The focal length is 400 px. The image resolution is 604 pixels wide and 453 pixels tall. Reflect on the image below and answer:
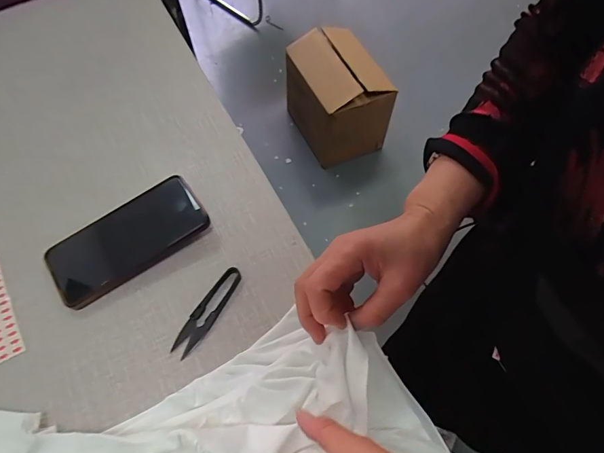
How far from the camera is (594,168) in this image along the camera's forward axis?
185 mm

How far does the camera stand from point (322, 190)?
1511 millimetres

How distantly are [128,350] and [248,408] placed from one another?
0.450 feet

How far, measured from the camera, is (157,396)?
351mm

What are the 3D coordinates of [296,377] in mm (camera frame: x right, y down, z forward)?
(-5, 127, 330)

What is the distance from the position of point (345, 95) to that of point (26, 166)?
4.673 ft

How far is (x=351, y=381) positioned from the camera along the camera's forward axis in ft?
0.981

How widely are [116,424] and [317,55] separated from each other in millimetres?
1465

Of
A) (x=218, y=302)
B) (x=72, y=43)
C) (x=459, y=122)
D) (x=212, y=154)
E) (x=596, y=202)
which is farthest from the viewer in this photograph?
(x=72, y=43)

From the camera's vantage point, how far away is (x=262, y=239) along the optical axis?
43.7 centimetres

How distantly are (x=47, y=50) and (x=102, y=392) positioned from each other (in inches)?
25.63

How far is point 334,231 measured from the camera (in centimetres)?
149.8

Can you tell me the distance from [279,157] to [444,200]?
1310mm

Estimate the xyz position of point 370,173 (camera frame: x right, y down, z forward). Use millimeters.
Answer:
(267, -204, 1586)

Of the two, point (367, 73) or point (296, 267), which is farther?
point (367, 73)

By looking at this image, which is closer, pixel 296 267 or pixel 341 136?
pixel 296 267

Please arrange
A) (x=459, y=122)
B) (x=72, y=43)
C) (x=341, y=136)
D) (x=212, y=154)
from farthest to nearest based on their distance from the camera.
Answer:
(x=341, y=136), (x=72, y=43), (x=212, y=154), (x=459, y=122)

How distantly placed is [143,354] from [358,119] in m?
1.192

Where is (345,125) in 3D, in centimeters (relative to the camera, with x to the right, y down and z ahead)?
(14.8, -33.9, 137.8)

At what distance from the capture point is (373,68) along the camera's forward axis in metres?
1.709

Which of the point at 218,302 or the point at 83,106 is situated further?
the point at 83,106

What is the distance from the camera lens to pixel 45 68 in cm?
72.8

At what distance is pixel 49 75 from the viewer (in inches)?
28.78
